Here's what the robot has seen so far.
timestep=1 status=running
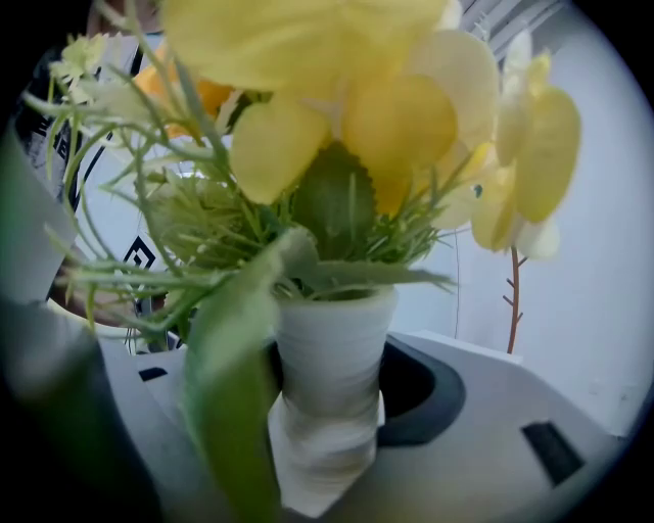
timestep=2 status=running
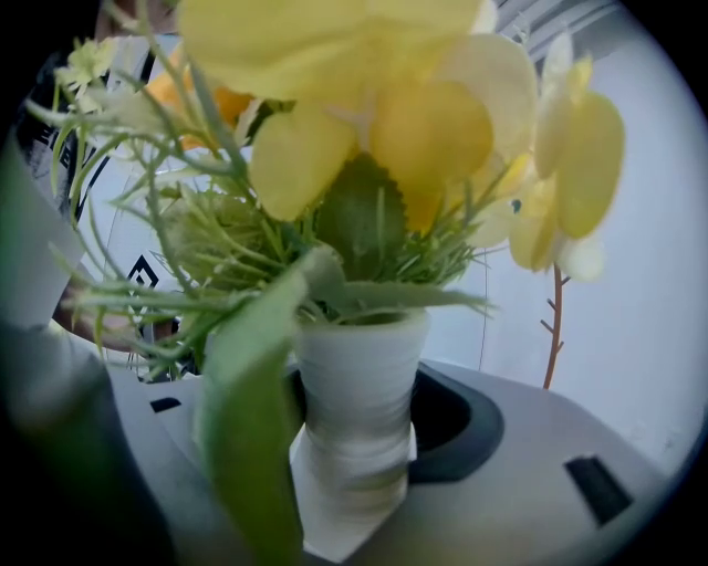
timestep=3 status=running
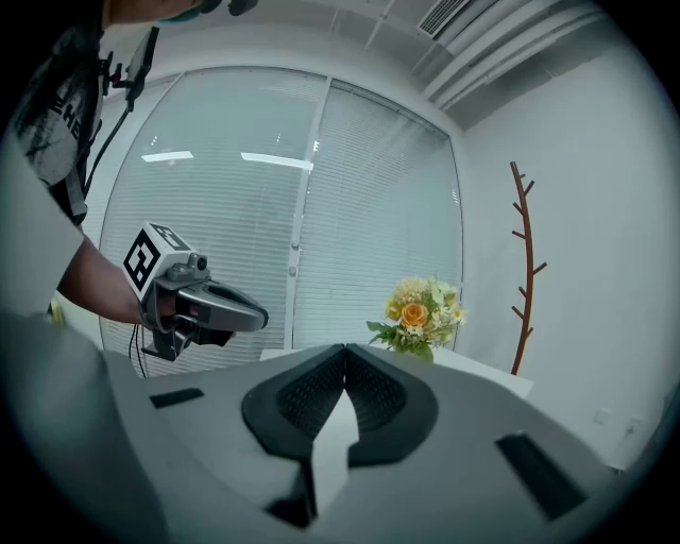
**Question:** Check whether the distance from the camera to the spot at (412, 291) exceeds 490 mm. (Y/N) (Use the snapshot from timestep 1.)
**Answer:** Y

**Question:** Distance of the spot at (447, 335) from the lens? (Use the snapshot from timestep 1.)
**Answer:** 955 mm

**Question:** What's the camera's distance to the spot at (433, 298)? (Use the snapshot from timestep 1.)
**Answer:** 967 mm

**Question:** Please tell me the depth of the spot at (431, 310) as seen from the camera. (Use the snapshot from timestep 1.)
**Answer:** 954 mm

